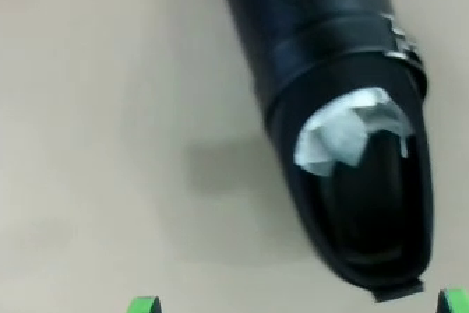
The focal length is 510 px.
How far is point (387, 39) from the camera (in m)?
0.22
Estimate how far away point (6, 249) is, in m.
0.32
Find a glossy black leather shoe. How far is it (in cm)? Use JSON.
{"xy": [338, 71], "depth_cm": 21.4}
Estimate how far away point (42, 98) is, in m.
0.30
